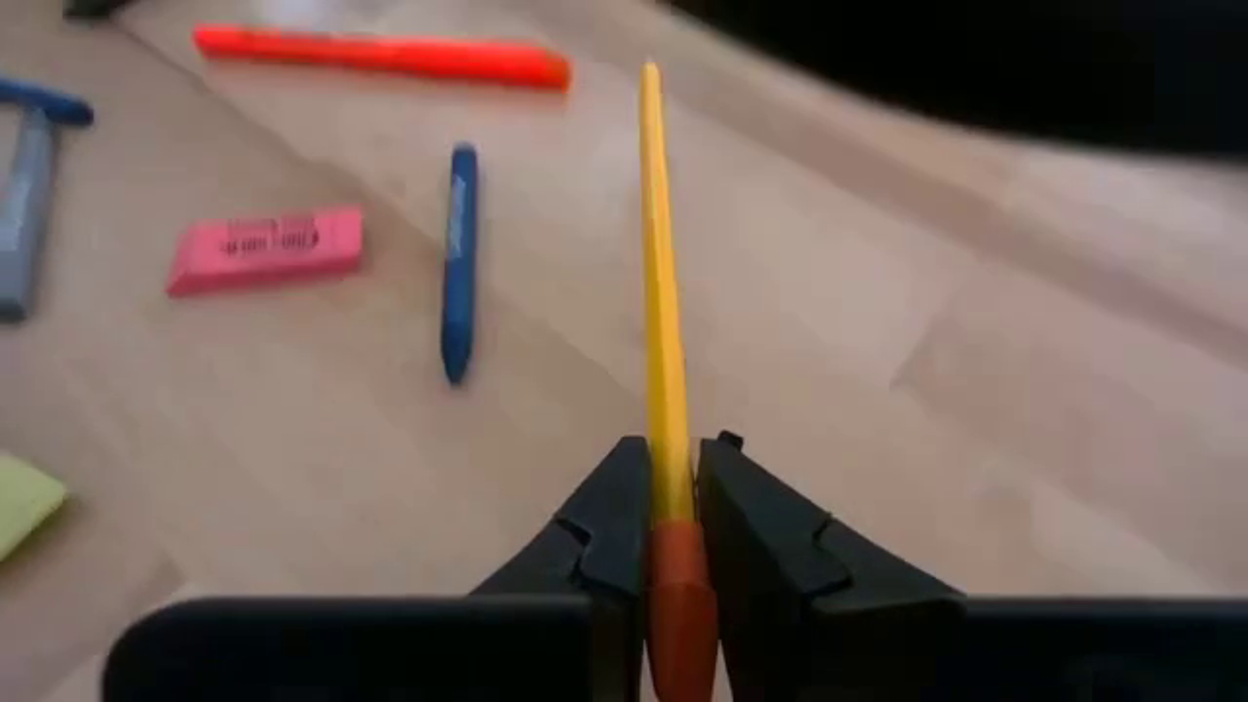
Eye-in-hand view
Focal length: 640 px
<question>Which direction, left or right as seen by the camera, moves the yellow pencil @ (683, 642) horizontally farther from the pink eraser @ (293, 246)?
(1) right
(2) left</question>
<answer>(1)</answer>
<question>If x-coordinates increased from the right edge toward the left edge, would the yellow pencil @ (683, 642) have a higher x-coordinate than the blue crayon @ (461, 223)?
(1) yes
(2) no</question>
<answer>(2)</answer>
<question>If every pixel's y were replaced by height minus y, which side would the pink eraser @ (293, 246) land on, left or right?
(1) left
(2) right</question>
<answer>(1)</answer>
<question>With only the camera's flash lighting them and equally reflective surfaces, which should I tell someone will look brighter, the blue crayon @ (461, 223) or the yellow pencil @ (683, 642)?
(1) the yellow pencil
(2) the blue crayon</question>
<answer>(1)</answer>
